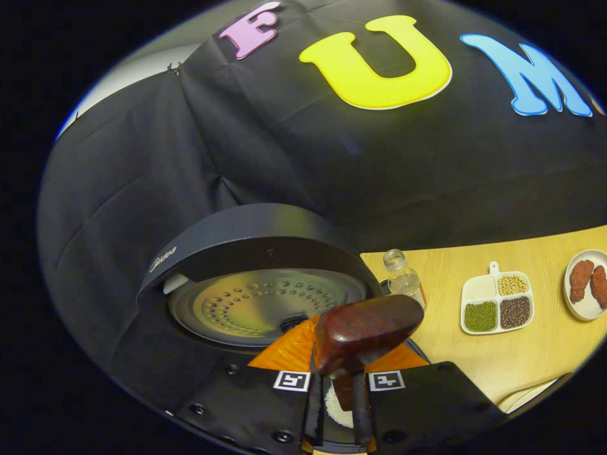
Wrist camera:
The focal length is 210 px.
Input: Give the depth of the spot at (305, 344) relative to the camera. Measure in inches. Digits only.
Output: 3.8
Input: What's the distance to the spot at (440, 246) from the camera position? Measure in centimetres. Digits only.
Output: 57.1
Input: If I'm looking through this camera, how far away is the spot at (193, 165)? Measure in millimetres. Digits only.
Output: 742
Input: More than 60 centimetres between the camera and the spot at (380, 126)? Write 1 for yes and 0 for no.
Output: 0
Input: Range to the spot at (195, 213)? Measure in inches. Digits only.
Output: 28.6
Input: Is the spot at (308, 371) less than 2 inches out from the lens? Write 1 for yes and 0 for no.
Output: 0
